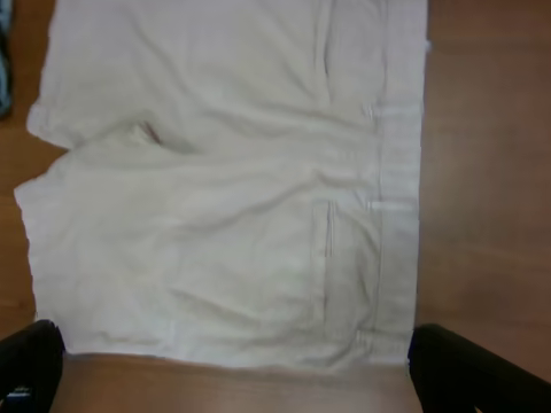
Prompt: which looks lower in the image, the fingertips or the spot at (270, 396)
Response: the spot at (270, 396)

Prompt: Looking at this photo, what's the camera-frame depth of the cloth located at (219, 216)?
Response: 47.8 centimeters

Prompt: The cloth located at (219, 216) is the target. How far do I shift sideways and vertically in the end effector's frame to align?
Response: left by 2.3 centimeters, down by 14.0 centimeters

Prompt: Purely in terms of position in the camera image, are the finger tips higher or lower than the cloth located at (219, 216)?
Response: lower

